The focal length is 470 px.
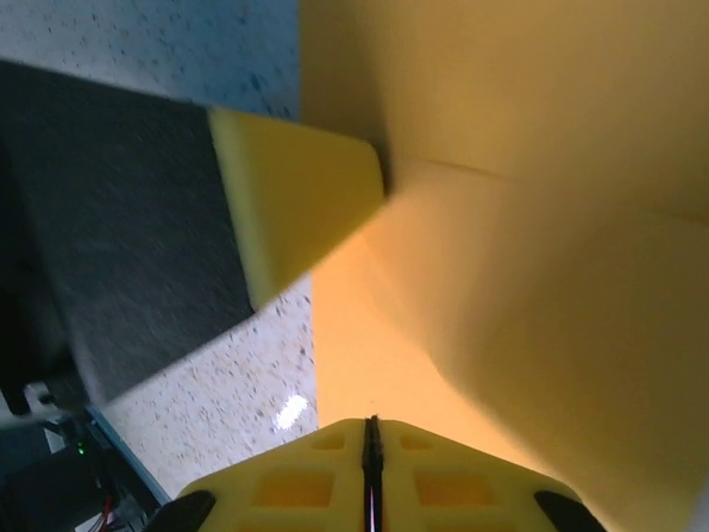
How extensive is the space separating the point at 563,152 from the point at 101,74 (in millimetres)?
196

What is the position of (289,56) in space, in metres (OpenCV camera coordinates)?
(-0.016, -0.052, 0.116)

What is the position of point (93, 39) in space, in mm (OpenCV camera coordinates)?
(-108, -94, 194)

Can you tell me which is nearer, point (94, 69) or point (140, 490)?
point (94, 69)

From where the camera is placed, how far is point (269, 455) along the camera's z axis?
0.240 ft

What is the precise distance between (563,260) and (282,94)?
8.1 centimetres

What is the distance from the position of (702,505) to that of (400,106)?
3.58 inches

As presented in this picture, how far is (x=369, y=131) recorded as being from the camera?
10.5 cm

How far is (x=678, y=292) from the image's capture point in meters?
0.070

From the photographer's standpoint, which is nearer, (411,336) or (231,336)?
(411,336)

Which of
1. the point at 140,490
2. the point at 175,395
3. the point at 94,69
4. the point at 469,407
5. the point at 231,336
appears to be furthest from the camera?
the point at 140,490

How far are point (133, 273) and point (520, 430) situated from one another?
0.082 meters

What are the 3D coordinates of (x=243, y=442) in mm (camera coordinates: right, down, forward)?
(-48, 76, 200)

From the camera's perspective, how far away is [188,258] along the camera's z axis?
77 mm

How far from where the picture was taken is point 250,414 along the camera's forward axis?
0.614 ft

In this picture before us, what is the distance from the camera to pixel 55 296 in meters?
0.076

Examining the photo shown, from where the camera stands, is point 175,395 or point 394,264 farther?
point 175,395

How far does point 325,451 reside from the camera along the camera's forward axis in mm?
74

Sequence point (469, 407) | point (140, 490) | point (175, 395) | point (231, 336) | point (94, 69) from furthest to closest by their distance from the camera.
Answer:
point (140, 490)
point (175, 395)
point (94, 69)
point (231, 336)
point (469, 407)

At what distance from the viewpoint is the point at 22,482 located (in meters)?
0.350

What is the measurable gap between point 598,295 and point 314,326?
82 mm

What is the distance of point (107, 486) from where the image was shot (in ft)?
1.231

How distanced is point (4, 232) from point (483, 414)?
0.099 meters
